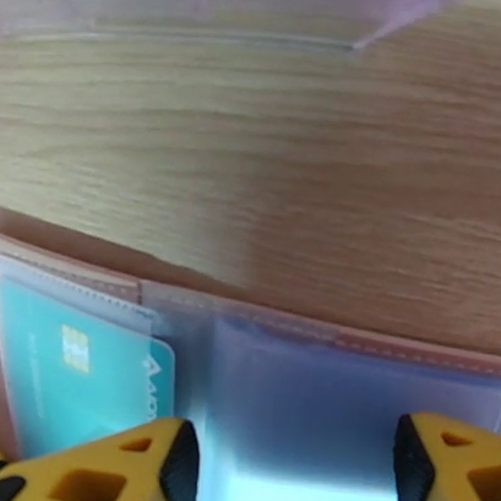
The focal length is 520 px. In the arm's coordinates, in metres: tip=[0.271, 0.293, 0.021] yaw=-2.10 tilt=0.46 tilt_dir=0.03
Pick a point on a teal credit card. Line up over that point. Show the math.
Teal credit card: at (87, 379)
Going straight down, the gripper lands at: (314, 411)
Offset right in the image ≈ -0.055 m
Offset up in the image ≈ 0.000 m
Image right, in the arm's axes = (cos(yaw), sin(yaw)) = (cos(-2.10), sin(-2.10)) = (-0.505, -0.863)
Image up, in the arm's axes = (-sin(yaw), cos(yaw)) = (0.863, -0.505)
Move = offset right * image right + offset up * image up = -0.055 * (-0.505, -0.863) + 0.000 * (0.863, -0.505) = (0.028, 0.047) m
New position = tip + move = (0.271, 0.293) + (0.028, 0.047) = (0.299, 0.340) m
Length of the move = sqrt(0.028^2 + 0.047^2) = 0.055 m
Already lined up (within 0.02 m)? 0.055 >= 0.02, so no
